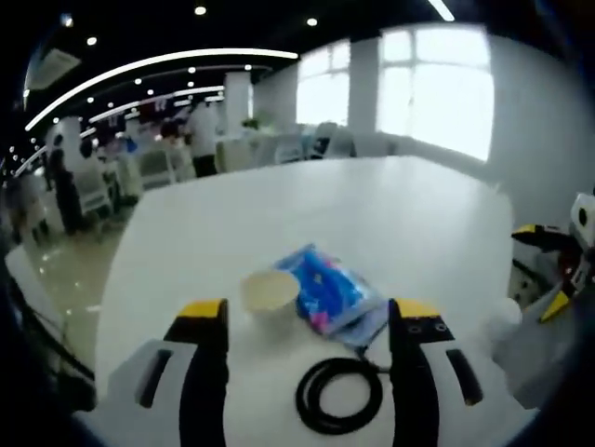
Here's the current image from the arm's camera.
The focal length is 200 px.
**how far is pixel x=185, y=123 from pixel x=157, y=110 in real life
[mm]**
725 mm

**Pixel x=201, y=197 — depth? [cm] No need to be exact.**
67 cm

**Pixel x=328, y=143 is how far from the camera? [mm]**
2523 mm

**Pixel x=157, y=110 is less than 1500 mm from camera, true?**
no

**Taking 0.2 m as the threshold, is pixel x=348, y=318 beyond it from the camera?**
yes

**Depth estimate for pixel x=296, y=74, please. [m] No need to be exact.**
3.88 m

